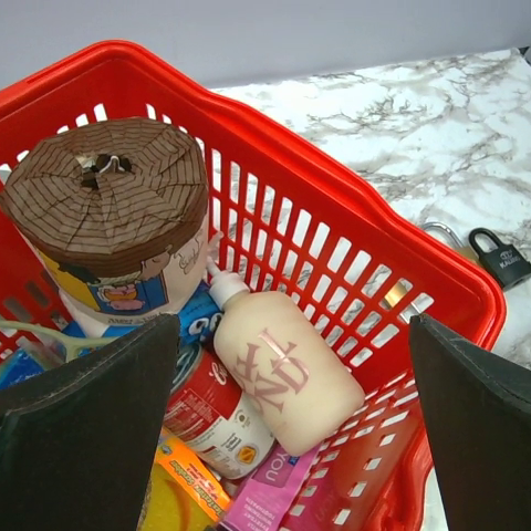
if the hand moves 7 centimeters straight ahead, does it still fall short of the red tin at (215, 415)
no
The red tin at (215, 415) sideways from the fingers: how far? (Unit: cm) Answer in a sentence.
The off-center distance of the red tin at (215, 415) from the gripper centerline is 6.7 centimeters left.
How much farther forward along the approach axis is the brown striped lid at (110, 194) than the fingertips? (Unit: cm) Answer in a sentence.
Projected onto the approach axis, the distance from the fingertips to the brown striped lid at (110, 194) comes to 11.3 centimeters.
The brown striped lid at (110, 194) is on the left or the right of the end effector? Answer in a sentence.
Horizontally, the brown striped lid at (110, 194) is offset from the gripper to the left.
